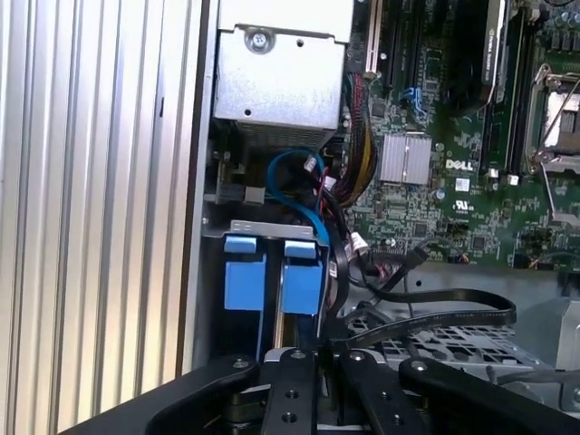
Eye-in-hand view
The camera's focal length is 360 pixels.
| more distant of the spot at pixel (92,409) / the spot at pixel (280,111) | The spot at pixel (92,409) |
| the spot at pixel (281,78) depth value | 17.6 cm |
| viewer distance to the spot at pixel (147,61) | 33.1 cm |
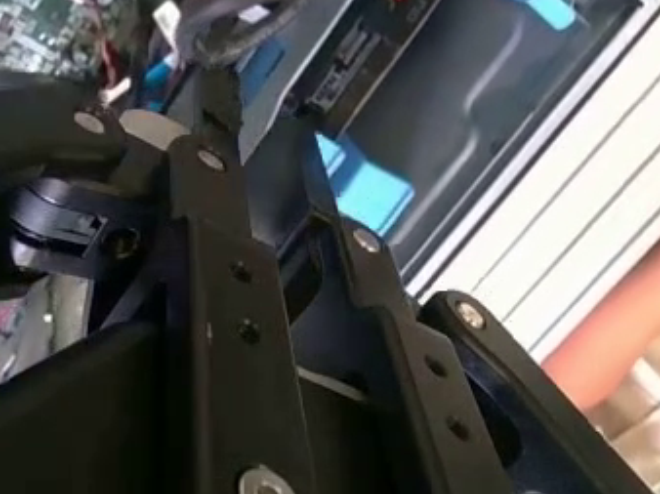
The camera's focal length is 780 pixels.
| more distant of the spot at pixel (135,327) / the spot at pixel (618,233) | The spot at pixel (618,233) |
| the spot at pixel (487,190) depth value | 25.2 cm |
| viewer distance to the spot at pixel (592,289) | 55.3 cm |
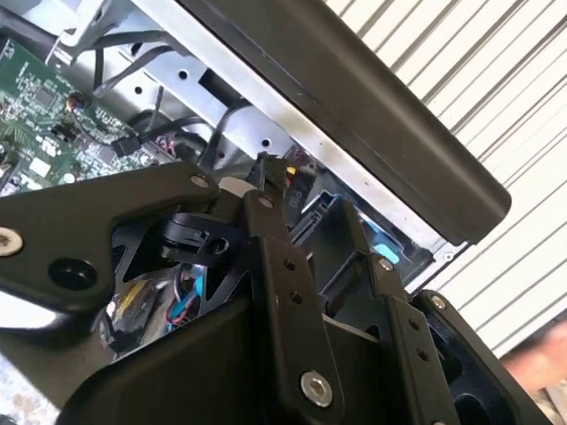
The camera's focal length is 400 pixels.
| more distant of the spot at pixel (244,77) / the spot at pixel (513,93) | The spot at pixel (513,93) |
| the spot at pixel (382,248) depth value | 20.6 cm |
| viewer distance to the spot at pixel (512,72) | 32.9 cm |
